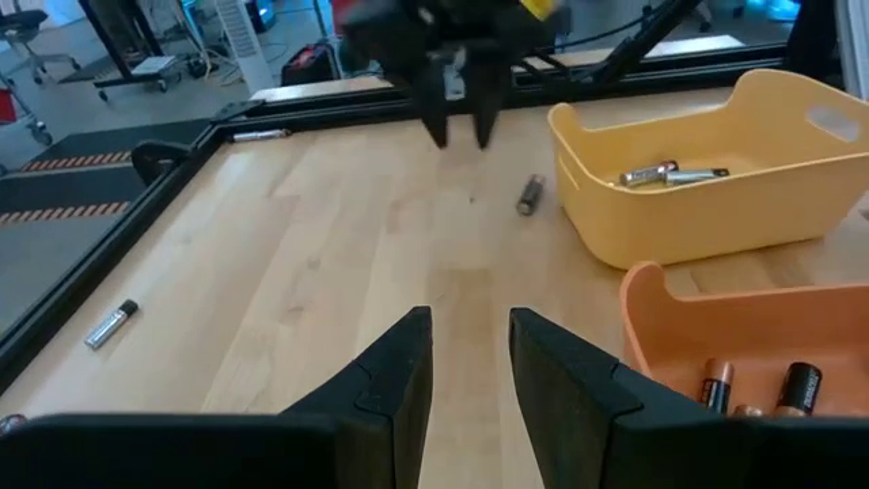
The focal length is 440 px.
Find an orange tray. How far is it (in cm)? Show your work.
Position in the image: (762, 330)
Opposite edges: (739, 403), (750, 294)
Apparent span = sqrt((750 - 739)^2 + (403 - 294)^2) = 110 px
Physical span ≈ 5.9 cm
Distance = focal length * physical span / apparent span = 440 * 5.9 / 110 = 23.6 cm
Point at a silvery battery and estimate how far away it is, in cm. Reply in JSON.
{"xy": [646, 175], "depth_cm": 38.6}
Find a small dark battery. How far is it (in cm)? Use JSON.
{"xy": [532, 194], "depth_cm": 40.3}
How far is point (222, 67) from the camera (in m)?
3.84
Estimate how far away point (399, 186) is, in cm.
44.7
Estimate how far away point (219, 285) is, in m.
0.37
